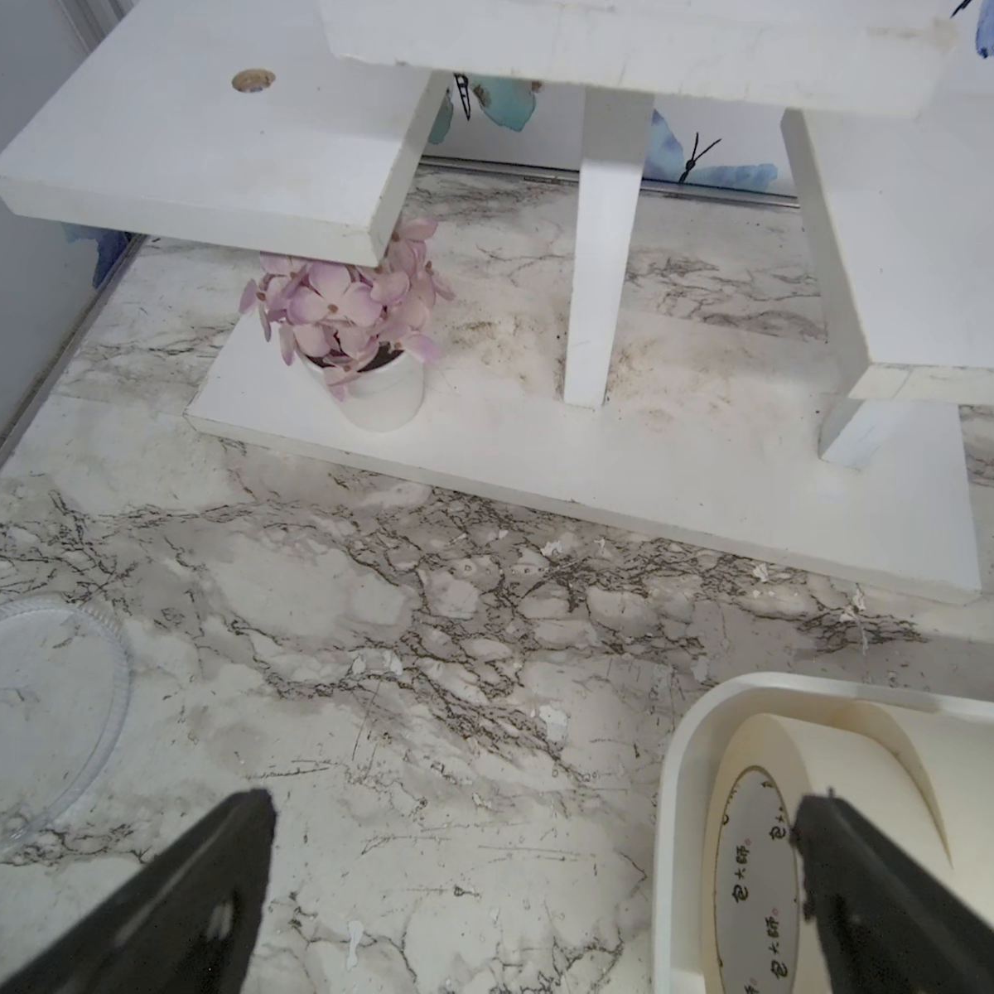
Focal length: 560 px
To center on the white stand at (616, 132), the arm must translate right.
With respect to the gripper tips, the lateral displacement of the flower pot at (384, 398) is 8 centimeters to the left.
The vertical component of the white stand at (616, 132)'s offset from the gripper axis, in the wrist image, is 11 centimeters up.
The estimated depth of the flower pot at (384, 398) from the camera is 30 centimeters.
